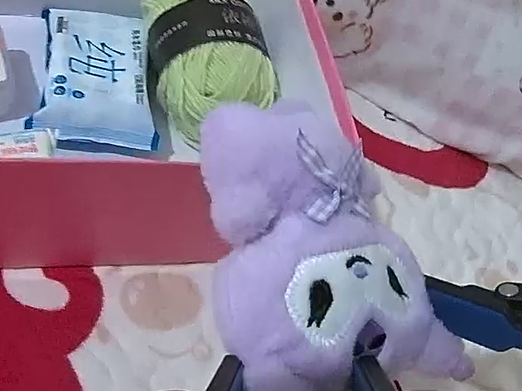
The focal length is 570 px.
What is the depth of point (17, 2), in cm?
34.7
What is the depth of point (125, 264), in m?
0.321
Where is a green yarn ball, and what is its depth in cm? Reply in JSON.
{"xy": [212, 75], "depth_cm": 33.2}
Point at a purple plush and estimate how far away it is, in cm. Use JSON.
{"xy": [313, 285], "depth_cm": 16.0}
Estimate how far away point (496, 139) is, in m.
0.485
